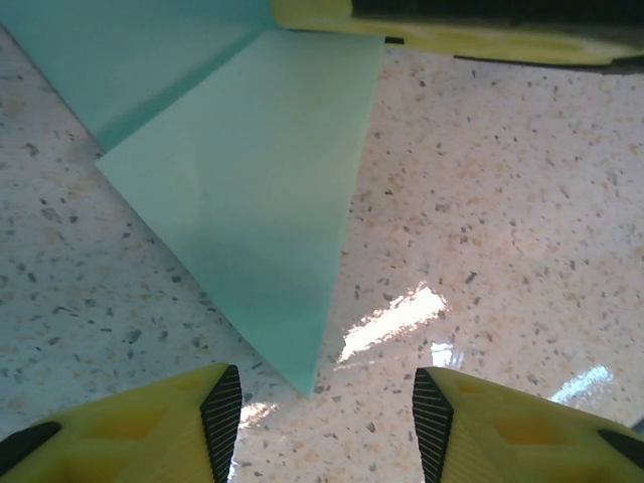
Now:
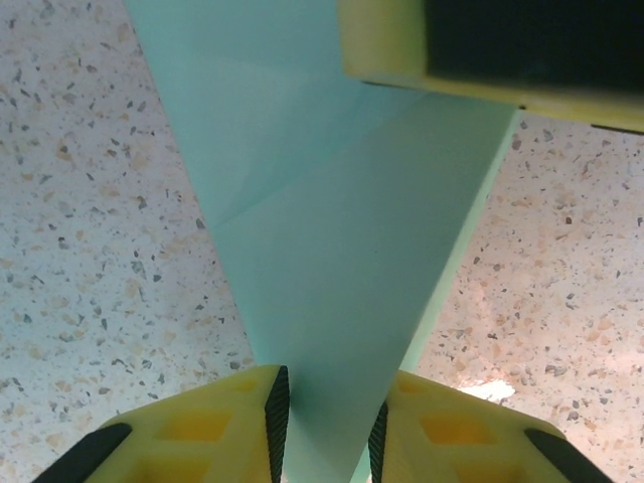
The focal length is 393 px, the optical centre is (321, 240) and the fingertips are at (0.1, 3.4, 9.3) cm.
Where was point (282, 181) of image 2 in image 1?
[169, 95]
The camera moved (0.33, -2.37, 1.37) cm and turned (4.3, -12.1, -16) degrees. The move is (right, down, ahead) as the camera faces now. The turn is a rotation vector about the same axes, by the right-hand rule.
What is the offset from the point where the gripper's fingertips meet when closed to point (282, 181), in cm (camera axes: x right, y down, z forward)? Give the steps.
Match in image 1: (169, 95)
Lens distortion: small
Without the rotation = (169, 95) rotated by (-4.3, 12.1, 16) degrees = (298, 111)
Parallax in y = 111 - 181 = -70 px
Pixels from centre = 111 - 240 = -129 px
Depth = (focal length * move down - pixels from centre * move ahead) / parallax = (393 * (-2.37) - (-129) * 1.37) / (-70) = (-931.41 - (-176.73)) / (-70) = -754.68 / (-70) = 10.8 cm
Right of the camera = (x - centre x) * depth / focal length = (282 - 321) * 10.8 / 393 = -1.1 cm
Down from the camera = (y - centre y) * depth / focal length = (181 - 240) * 10.8 / 393 = -1.6 cm
Offset = (right, down, depth) - fingertips = (-1.1, -1.6, 10.8) - (0.1, 3.4, 9.3) = (-1.2, -5.0, 1.5) cm
Between the fingers? no
